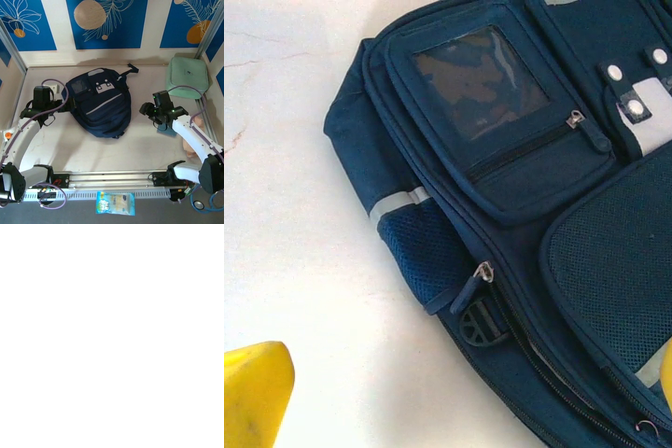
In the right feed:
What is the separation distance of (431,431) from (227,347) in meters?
0.14

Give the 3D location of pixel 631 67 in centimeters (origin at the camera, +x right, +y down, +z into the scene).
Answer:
(15.3, -13.1, 29.6)

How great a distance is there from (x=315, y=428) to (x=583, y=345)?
6.90 inches

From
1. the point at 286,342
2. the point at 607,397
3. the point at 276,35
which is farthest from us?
the point at 276,35

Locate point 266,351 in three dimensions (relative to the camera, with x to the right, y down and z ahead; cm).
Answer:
(-4.2, 3.0, 8.8)

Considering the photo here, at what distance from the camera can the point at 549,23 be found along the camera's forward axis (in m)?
0.29

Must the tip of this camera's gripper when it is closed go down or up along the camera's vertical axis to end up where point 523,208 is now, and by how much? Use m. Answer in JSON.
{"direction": "up", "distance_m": 0.045}

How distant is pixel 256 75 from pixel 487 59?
0.641ft

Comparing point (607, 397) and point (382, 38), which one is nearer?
point (607, 397)

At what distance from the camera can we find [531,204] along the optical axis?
0.24m

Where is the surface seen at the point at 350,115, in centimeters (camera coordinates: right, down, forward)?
(-7.0, -7.8, 26.7)

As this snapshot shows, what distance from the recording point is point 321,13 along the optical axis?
0.35 metres

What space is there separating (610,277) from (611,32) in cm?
22.0

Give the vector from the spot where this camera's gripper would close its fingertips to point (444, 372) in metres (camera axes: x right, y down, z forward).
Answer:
(-0.009, 0.070, 0.166)

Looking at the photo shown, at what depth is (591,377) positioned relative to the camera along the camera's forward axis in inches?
8.06

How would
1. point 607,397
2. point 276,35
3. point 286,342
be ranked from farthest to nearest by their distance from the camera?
point 276,35, point 286,342, point 607,397

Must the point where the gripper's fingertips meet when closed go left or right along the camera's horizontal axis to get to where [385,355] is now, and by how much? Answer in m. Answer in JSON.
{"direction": "left", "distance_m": 0.051}

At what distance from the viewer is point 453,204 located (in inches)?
9.31

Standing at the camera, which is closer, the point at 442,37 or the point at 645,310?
the point at 645,310

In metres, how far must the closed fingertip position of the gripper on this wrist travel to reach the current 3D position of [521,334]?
0.14

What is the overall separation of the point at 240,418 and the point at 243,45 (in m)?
0.34

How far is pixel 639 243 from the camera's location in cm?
23.0

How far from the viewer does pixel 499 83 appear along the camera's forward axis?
0.27m

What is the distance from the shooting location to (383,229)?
245 mm

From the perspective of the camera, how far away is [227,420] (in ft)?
0.24

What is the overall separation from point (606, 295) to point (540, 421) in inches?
3.41

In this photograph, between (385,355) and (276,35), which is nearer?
(385,355)
